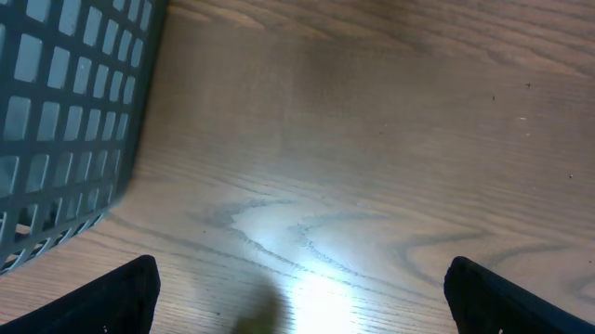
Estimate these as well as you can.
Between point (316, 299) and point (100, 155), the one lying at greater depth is point (316, 299).
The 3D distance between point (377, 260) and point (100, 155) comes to 29.9 cm.
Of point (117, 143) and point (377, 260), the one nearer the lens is point (117, 143).
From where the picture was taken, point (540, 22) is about 31.2 cm away.
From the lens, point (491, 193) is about 32.6 cm away.
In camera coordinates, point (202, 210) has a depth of 34.6 cm.
